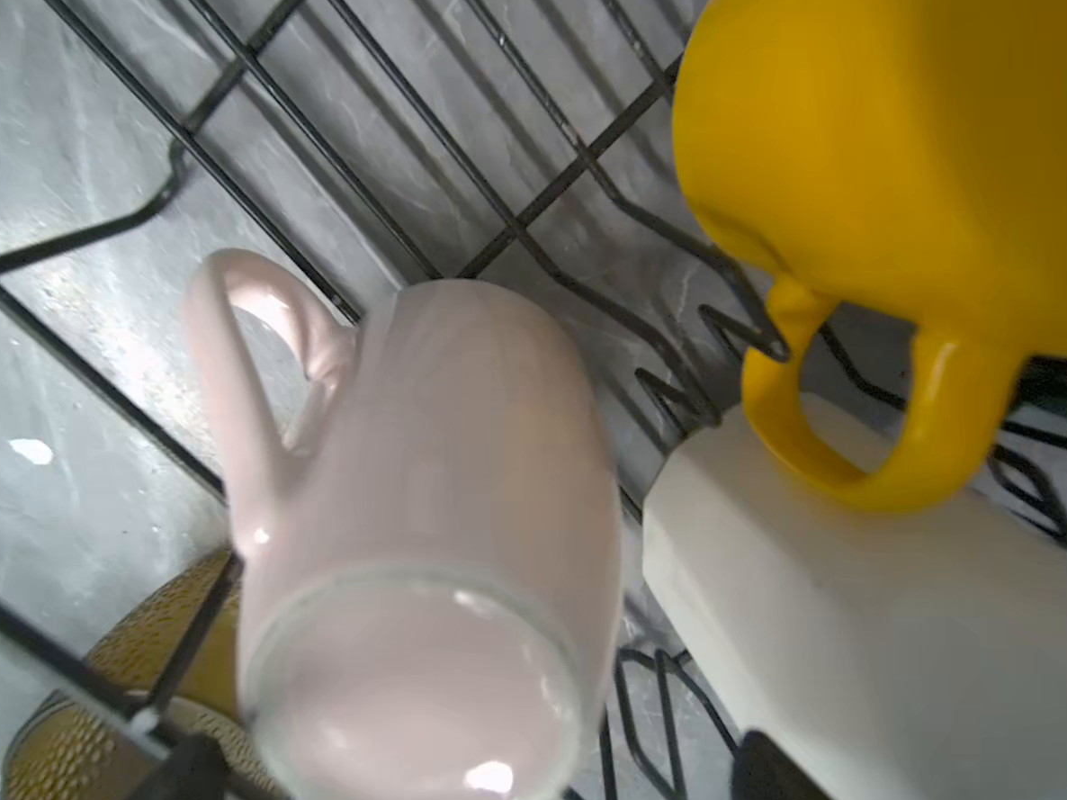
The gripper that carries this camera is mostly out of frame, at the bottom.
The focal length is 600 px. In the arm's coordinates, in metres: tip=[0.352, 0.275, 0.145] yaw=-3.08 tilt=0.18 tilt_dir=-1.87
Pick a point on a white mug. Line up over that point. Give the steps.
White mug: at (925, 645)
Spot straight below the gripper: (464, 767)
Offset right in the picture ≈ 0.083 m
Offset up in the picture ≈ 0.009 m
Picture right, in the arm's axes = (cos(yaw), sin(yaw)) = (cos(-3.08), sin(-3.08)) = (-0.998, -0.062)
Picture up, in the arm's axes = (-sin(yaw), cos(yaw)) = (0.062, -0.998)
Move = offset right · picture right + offset up · picture up = 0.083 · (-0.998, -0.062) + 0.009 · (0.062, -0.998) = (-0.082, -0.014) m
Target = tip + move = (0.352, 0.275) + (-0.082, -0.014) = (0.270, 0.261) m
Distance to move = √((-0.082)² + (-0.014)²) = 0.083 m
Lined up to begin with (within 0.02 m)? 0.083 ≥ 0.02, so no
